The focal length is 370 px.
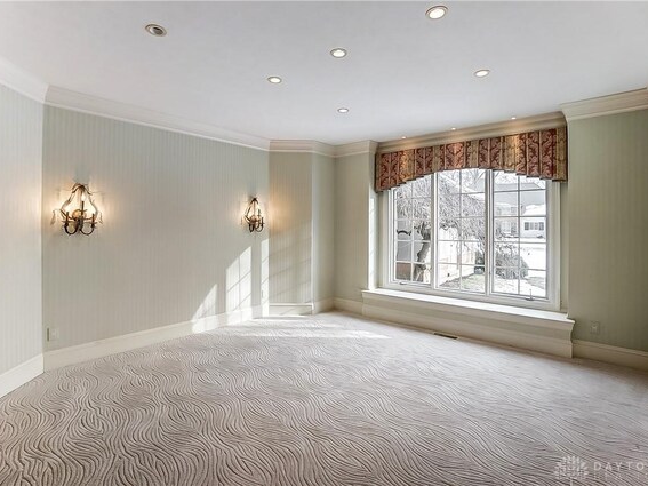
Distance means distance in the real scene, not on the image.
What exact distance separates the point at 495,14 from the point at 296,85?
1.70m

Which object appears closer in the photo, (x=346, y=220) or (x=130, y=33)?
(x=130, y=33)

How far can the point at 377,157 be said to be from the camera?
5870mm

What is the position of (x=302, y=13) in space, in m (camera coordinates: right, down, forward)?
(-0.14, -1.41, 2.26)

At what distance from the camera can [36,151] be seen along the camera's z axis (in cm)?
332

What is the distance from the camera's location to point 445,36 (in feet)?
8.35

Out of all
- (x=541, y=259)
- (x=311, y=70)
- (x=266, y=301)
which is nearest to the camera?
(x=311, y=70)

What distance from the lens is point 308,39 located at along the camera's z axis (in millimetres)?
2567

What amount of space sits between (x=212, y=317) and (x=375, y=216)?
115 inches

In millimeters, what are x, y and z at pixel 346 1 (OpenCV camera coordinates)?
(132, -1408, 2148)

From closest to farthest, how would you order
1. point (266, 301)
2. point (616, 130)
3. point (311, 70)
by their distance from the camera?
1. point (311, 70)
2. point (616, 130)
3. point (266, 301)

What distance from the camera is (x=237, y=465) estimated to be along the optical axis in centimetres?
213

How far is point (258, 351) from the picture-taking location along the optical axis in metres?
4.07

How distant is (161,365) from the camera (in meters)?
3.63

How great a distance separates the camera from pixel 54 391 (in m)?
3.02

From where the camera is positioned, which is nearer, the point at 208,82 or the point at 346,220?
the point at 208,82

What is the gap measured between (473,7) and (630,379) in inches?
136

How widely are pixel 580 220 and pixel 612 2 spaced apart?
235 centimetres

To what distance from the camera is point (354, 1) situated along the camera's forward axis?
215 cm

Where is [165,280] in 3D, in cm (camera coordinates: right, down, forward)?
(-192, 46, 440)

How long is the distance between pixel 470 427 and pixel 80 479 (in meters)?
2.43

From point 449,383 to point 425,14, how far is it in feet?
9.47

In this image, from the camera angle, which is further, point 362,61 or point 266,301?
point 266,301
